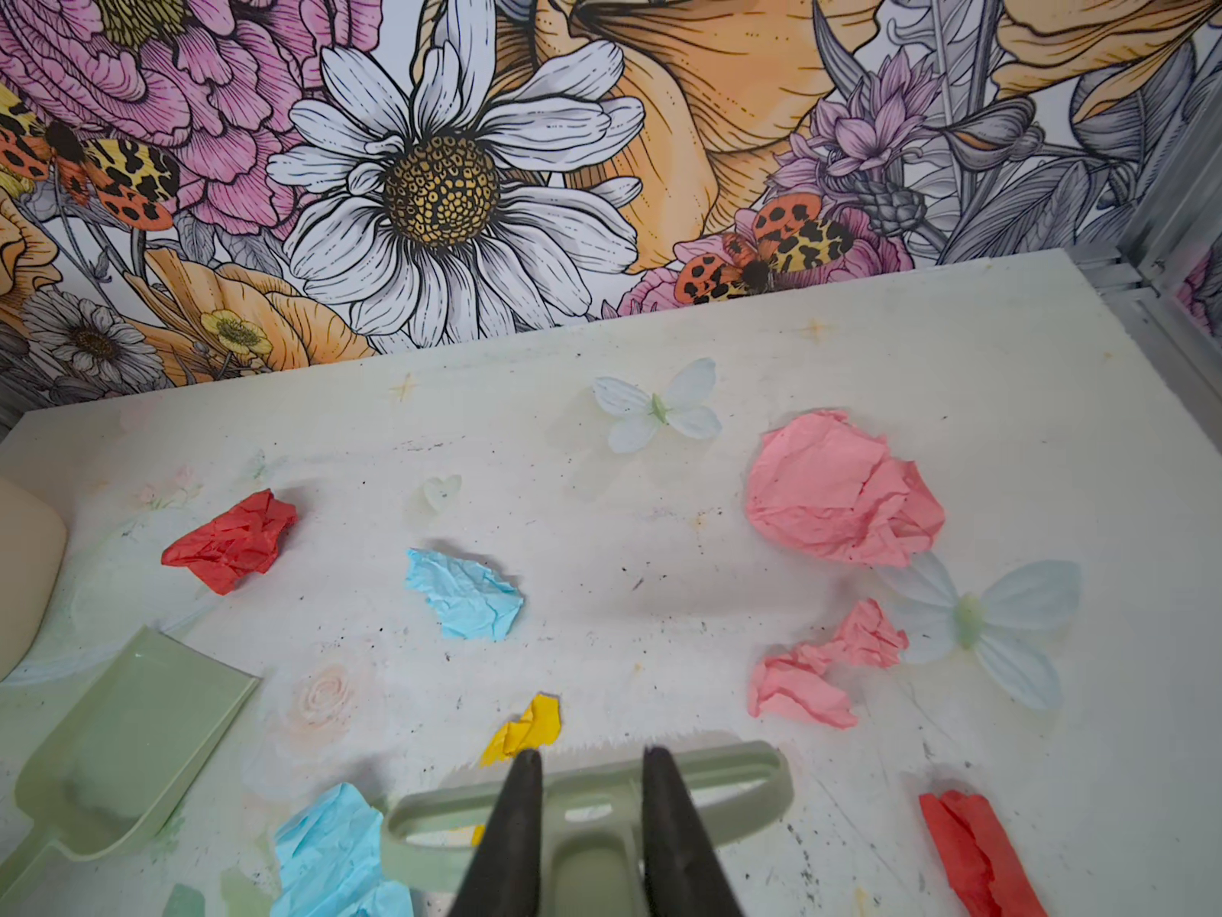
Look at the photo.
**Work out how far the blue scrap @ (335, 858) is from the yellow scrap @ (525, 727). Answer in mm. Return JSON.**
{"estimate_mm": 117}

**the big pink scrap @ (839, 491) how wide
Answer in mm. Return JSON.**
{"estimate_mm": 77}

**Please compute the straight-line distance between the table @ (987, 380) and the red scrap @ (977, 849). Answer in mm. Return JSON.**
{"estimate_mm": 284}

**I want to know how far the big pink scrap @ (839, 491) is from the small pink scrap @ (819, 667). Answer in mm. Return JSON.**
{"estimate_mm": 97}

